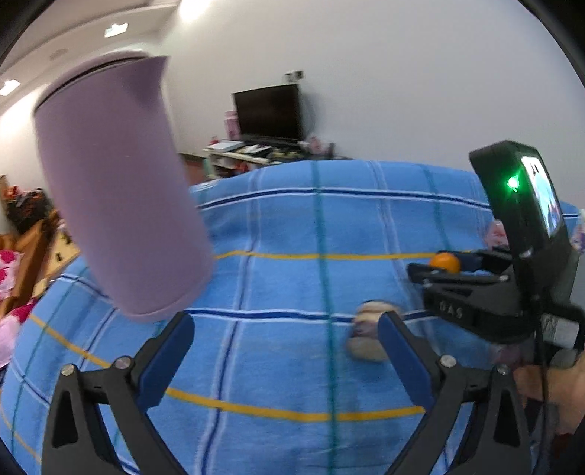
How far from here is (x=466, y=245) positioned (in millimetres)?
227

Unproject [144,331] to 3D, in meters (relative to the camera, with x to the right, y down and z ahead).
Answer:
(-0.141, 0.088, 0.170)

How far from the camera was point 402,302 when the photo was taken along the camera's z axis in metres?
0.179

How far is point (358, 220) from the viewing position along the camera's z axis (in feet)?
0.817

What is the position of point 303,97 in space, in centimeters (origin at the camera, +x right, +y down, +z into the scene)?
(9.2, -106.6, 149.1)

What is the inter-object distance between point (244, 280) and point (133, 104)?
0.182 metres

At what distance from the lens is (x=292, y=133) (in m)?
1.582

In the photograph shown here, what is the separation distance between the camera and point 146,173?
13.7 centimetres

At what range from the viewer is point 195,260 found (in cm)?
20.1

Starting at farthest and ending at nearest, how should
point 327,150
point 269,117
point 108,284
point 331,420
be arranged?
point 269,117, point 327,150, point 108,284, point 331,420

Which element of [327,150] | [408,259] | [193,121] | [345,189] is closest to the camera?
[408,259]

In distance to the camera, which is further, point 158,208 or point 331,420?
point 158,208

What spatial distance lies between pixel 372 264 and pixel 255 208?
14.9 centimetres

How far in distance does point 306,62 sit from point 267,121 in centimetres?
58.8

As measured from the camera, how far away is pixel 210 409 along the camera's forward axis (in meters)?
0.114

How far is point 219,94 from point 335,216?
8.549 feet

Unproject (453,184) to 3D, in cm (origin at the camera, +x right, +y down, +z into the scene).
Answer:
(22.8, -7.8, 25.7)

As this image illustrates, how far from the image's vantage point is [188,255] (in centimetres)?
19.0

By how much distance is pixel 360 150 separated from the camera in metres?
1.421

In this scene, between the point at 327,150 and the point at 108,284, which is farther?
the point at 327,150

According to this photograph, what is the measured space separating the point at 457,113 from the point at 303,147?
1.039m

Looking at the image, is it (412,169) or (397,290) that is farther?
(412,169)

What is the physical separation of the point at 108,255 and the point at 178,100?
3846 millimetres
